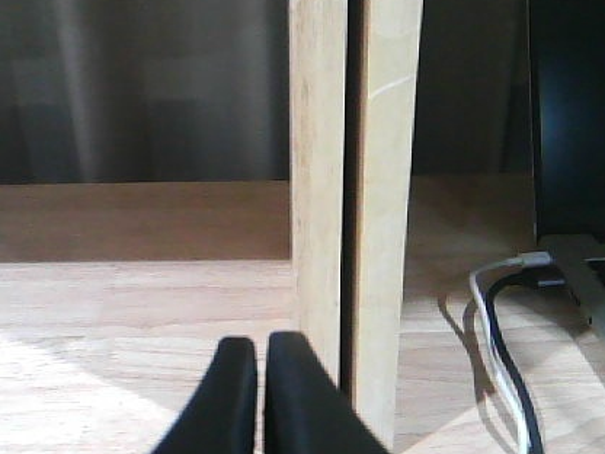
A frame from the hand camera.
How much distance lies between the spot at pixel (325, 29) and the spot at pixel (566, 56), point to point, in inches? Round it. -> Close to 11 in.
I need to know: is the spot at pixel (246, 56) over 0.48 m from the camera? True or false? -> true
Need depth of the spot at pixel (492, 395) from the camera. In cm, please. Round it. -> Approximately 36 cm.
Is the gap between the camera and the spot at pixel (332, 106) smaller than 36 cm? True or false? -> true
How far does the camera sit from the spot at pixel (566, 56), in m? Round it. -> About 0.47 m from the camera.
